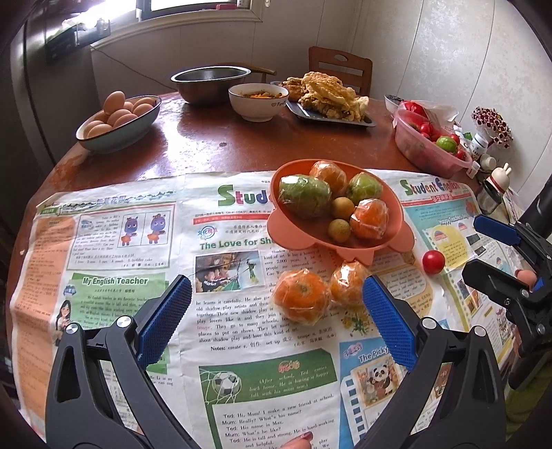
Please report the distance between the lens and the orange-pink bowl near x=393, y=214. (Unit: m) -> 0.223 meters
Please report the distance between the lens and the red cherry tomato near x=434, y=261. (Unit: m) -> 0.186 meters
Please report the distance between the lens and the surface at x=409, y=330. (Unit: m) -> 0.063 meters
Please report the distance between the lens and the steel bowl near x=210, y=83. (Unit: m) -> 0.347 meters
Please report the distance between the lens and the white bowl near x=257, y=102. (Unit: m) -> 0.317 meters
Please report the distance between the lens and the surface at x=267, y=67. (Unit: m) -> 0.979 meters
